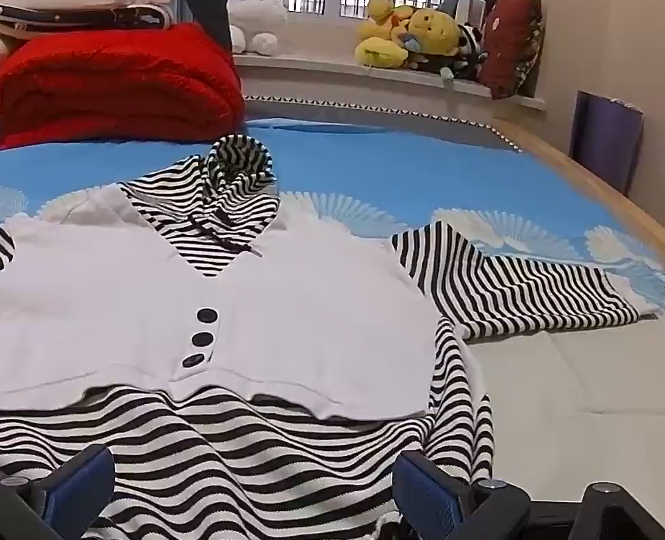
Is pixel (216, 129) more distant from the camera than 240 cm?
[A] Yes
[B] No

B

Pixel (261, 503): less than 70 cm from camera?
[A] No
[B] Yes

B

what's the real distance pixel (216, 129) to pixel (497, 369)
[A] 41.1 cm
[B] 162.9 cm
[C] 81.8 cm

C

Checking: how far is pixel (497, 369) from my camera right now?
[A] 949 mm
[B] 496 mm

B

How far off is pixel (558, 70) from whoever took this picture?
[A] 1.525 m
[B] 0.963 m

A

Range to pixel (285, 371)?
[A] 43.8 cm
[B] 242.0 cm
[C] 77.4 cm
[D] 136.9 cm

A

